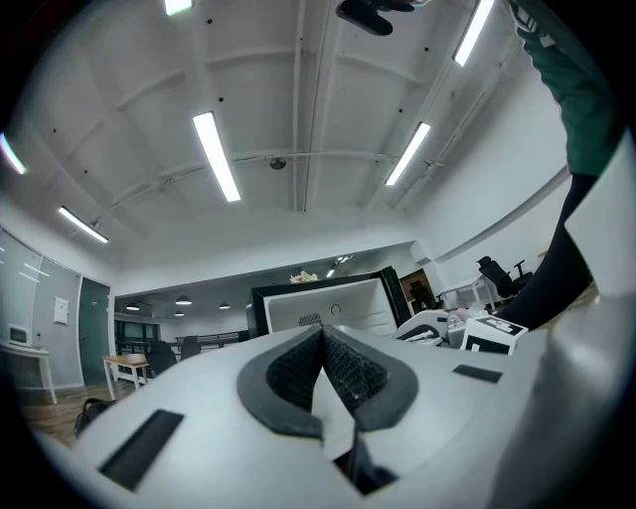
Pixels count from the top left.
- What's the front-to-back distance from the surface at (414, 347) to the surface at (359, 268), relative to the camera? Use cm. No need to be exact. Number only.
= 427
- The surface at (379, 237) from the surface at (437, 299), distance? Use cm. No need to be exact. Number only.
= 226
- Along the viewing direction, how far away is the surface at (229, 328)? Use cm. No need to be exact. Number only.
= 338
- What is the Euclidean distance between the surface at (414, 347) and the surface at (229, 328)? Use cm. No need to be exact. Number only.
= 452
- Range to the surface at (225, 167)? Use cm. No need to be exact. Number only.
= 136
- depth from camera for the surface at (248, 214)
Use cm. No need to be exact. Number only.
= 300
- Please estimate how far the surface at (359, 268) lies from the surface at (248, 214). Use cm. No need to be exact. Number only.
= 329
